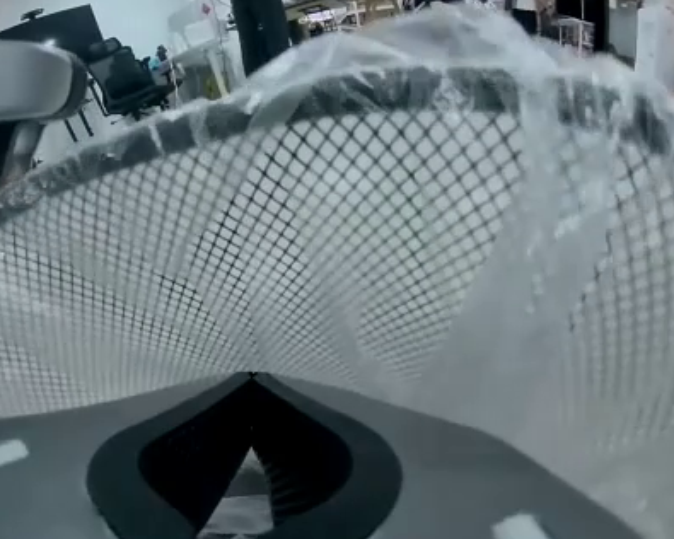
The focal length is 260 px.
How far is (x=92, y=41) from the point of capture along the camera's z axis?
1.312 m

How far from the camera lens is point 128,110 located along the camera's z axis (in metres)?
1.642

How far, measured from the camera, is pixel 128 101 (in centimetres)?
157.7

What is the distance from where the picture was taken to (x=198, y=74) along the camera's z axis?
8.889 ft

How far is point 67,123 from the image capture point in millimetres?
1506

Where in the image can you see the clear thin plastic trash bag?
[567, 149]

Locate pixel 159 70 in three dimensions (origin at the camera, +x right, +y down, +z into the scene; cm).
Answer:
(-205.4, -255.4, 218.5)

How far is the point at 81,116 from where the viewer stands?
1623 millimetres

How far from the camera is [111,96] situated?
1584mm

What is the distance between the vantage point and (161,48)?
2.037m
